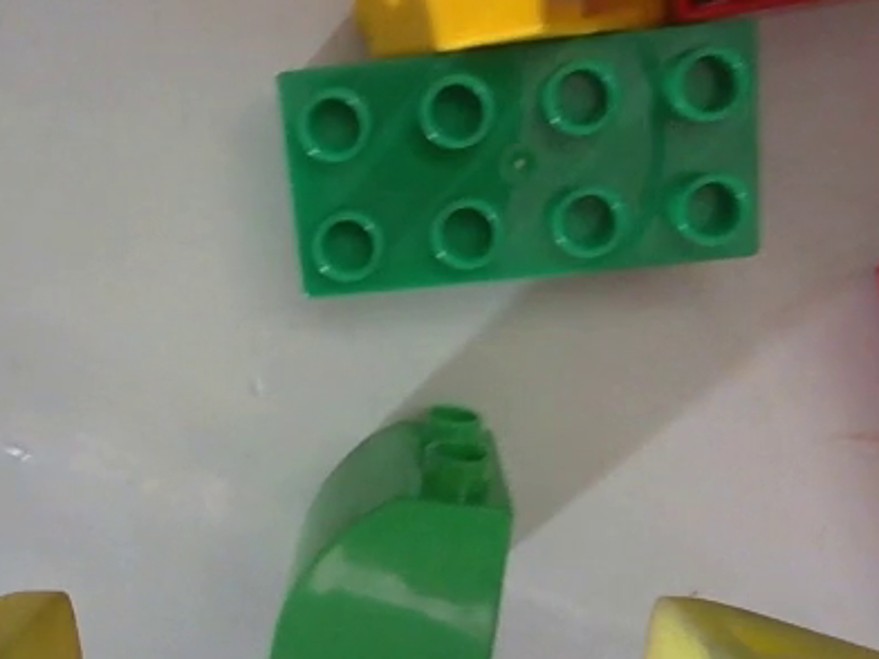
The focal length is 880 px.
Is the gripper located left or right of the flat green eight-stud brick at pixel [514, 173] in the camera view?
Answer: left
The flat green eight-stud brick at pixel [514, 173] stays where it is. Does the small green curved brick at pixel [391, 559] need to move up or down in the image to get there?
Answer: up
